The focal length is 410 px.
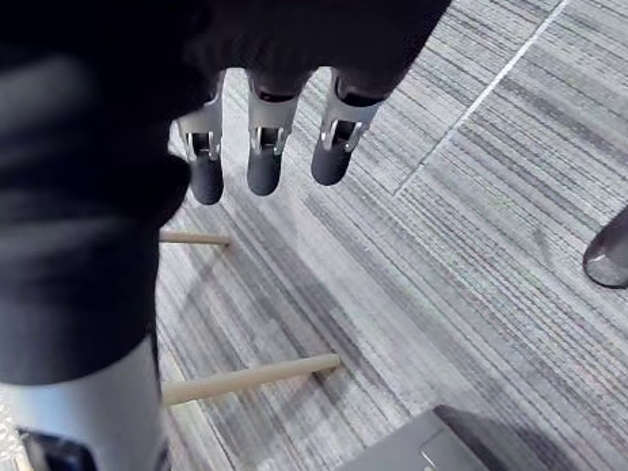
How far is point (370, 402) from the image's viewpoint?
657 millimetres

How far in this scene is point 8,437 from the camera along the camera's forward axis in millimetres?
379

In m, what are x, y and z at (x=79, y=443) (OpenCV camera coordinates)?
(-0.035, 0.032, 0.057)

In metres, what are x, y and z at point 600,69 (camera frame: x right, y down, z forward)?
(0.317, -0.185, 0.504)

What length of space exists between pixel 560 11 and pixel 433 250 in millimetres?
319

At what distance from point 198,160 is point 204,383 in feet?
1.371

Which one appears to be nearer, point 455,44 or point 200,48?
point 200,48

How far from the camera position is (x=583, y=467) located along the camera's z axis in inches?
19.82

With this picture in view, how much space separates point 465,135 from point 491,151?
0.041 m

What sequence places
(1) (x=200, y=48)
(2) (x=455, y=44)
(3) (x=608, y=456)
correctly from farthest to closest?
1. (2) (x=455, y=44)
2. (3) (x=608, y=456)
3. (1) (x=200, y=48)

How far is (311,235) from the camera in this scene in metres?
0.721

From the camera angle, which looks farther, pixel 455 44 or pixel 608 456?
pixel 455 44

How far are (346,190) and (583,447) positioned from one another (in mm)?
444

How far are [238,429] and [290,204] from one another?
483 mm

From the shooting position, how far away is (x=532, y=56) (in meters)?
0.540

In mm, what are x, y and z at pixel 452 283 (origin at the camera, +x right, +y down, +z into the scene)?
(188, 67, 589)

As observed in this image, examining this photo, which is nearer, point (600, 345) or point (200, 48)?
point (200, 48)

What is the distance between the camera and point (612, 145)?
49.9cm

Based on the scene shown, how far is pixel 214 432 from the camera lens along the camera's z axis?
871 mm

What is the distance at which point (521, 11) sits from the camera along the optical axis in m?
0.548

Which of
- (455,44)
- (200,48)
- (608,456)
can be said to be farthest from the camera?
(455,44)

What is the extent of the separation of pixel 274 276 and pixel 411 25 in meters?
0.708

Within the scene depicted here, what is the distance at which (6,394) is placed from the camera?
55mm
